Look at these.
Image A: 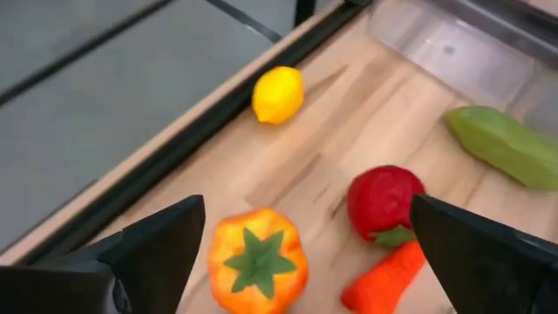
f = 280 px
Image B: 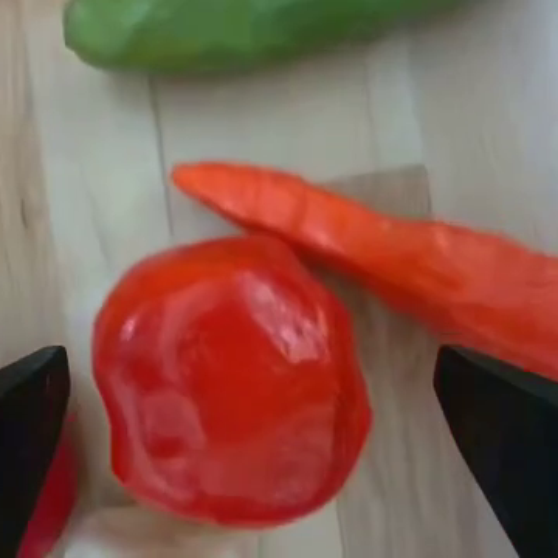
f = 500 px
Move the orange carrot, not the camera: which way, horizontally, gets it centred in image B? Left.
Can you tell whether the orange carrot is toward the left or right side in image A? Right.
